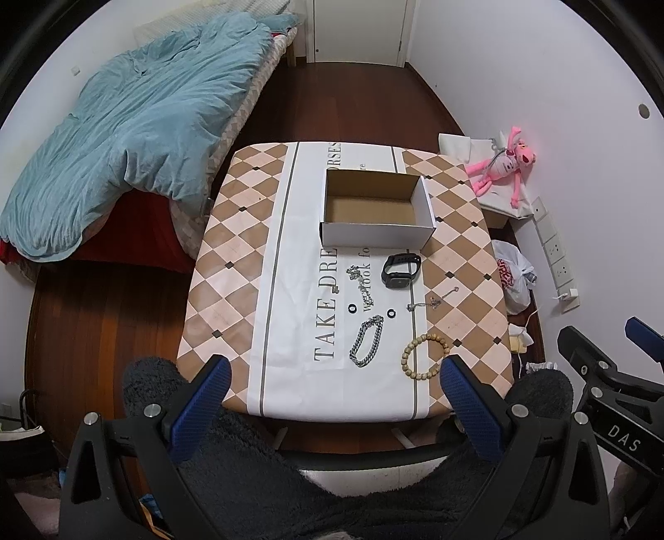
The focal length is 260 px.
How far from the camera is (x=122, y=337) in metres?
0.752

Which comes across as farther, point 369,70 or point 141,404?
point 369,70

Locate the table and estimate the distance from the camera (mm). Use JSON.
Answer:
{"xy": [233, 266], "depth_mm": 410}

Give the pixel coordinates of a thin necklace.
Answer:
(433,302)

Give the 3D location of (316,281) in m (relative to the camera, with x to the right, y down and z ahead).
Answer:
(-0.027, -0.002, 0.404)

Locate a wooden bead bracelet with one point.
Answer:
(423, 357)

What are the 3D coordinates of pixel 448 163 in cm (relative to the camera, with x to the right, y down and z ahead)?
(28.0, -28.9, 53.0)

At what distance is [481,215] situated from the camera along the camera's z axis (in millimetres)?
470

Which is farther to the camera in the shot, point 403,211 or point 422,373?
point 403,211

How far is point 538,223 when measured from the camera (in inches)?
28.49

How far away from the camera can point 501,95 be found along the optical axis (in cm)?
72.9

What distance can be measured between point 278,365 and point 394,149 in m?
0.526

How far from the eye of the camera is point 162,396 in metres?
0.271

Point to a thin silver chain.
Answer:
(360,284)

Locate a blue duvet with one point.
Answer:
[137, 124]

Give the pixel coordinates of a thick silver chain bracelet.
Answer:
(367,341)

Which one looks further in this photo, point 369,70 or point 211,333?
point 369,70

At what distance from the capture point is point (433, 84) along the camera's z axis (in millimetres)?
1376

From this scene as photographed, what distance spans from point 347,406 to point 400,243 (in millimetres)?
271

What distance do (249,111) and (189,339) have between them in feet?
2.439

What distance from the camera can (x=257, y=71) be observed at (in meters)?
0.722

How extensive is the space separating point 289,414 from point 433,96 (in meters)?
2.045

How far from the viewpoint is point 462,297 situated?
39.8 cm
